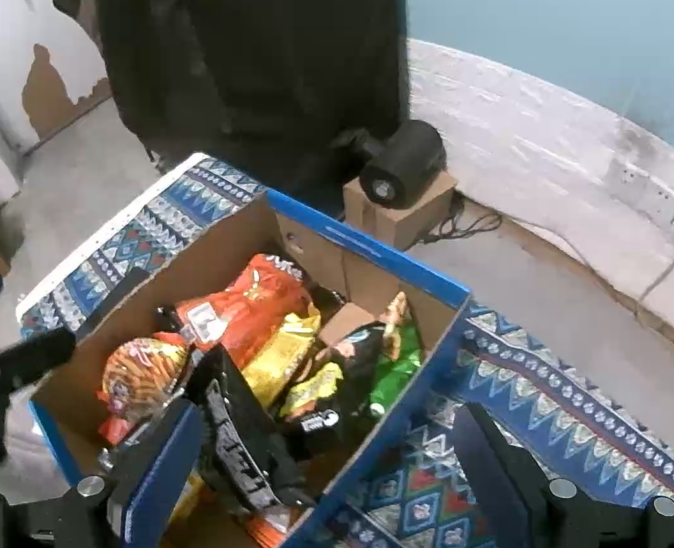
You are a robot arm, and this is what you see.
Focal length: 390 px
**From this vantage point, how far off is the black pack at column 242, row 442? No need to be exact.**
I'd say 195 mm.

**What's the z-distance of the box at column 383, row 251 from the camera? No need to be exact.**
312 mm.

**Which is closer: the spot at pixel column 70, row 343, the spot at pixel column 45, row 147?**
The spot at pixel column 70, row 343 is closest.

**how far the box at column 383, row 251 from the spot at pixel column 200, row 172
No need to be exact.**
It comes to 375 mm.

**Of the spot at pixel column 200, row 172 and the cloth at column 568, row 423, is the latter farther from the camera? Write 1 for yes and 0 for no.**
0

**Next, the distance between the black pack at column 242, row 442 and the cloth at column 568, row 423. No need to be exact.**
It comes to 279 mm.

